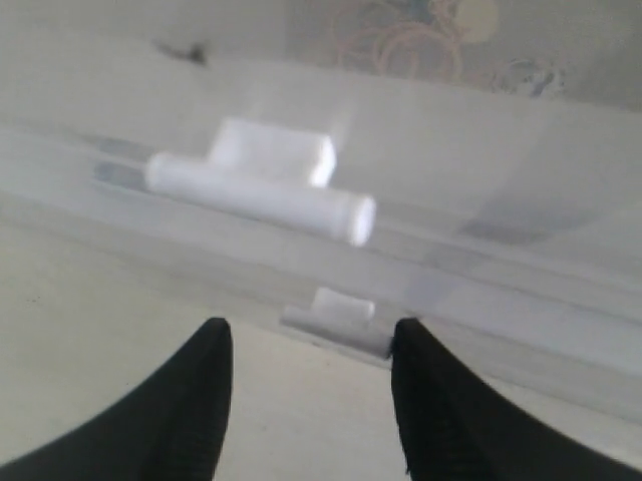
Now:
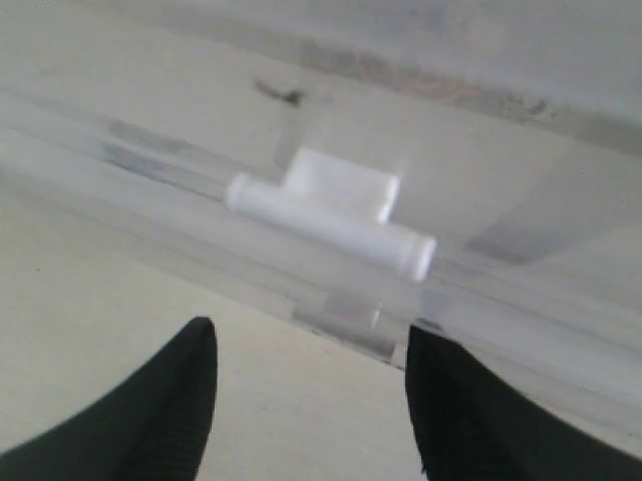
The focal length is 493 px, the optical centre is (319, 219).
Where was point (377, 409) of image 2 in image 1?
[385, 420]
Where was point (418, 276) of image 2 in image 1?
[358, 239]
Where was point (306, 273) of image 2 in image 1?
[302, 282]
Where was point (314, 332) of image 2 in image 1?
[314, 343]
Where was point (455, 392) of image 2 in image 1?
on the gripper
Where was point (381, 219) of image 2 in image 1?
[315, 183]
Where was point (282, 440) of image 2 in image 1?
[286, 461]
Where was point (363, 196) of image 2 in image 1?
[293, 160]
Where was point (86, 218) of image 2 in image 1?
[80, 248]
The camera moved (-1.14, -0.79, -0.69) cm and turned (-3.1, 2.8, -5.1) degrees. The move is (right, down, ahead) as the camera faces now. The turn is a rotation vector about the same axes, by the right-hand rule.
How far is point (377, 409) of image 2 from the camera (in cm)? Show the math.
Same point in image 1: (385, 420)
Lens distortion: small
Without the rotation = (385, 420) rotated by (3.1, -2.8, 5.1) degrees = (343, 393)
Disparity in x = 343 - 377 = -34 px
Pixels from centre = 343 - 319 = 24 px
Depth = (focal length × move right - pixels from centre × move ahead) / disparity = (493 × (-1.14) - 24 × (-0.69)) / (-34) = (-562.02 - (-16.56)) / (-34) = -545.46 / (-34) = 16.0 cm
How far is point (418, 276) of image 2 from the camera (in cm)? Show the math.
Same point in image 1: (358, 239)
Lens distortion: small
Without the rotation = (358, 239) rotated by (3.1, -2.8, 5.1) degrees = (333, 215)
Disparity in x = 333 - 418 = -85 px
Pixels from centre = 333 - 319 = 14 px
Depth = (focal length × move right - pixels from centre × move ahead) / disparity = (493 × (-1.14) - 14 × (-0.69)) / (-85) = (-562.02 - (-9.66)) / (-85) = -552.36 / (-85) = 6.5 cm
